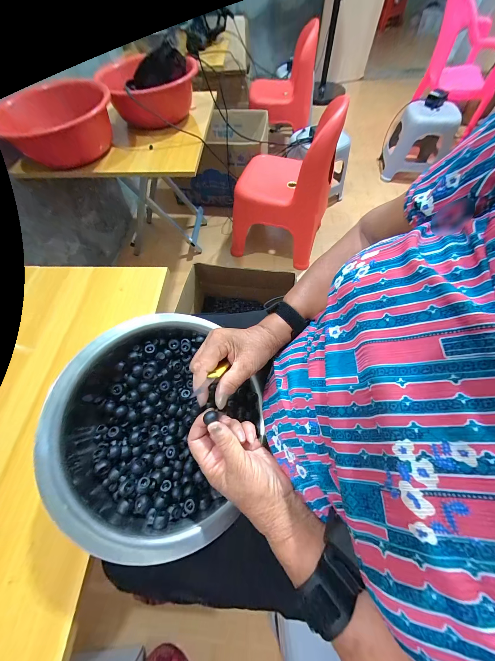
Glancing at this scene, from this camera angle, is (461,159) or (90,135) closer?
(461,159)

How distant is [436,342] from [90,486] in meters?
0.398

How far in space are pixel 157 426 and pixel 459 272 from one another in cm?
37.8

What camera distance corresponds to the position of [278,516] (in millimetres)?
216

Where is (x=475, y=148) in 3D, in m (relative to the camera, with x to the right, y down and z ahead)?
(0.174, -0.139, 0.170)

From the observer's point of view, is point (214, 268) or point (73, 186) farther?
point (73, 186)

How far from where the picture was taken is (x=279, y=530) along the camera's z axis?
213 millimetres

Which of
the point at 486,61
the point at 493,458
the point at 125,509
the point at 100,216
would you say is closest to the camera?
the point at 493,458

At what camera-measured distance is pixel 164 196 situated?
130.9cm

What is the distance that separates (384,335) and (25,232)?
1.158 metres

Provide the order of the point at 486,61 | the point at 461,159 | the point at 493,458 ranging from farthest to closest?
the point at 486,61 > the point at 461,159 > the point at 493,458

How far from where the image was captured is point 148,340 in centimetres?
34.3

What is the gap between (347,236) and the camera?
0.319m

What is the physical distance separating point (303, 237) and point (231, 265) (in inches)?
15.00

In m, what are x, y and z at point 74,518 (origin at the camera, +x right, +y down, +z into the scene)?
(-0.174, 0.189, 0.224)

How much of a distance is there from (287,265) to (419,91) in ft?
4.597

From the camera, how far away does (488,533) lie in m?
0.105

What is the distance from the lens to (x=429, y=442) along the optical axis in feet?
0.430

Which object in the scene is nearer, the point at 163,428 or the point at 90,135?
the point at 163,428

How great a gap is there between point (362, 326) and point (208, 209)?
4.470ft

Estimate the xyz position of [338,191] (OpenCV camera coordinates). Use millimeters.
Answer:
(542, -824, 1323)

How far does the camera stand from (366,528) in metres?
0.149

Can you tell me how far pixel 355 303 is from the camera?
19.1 cm
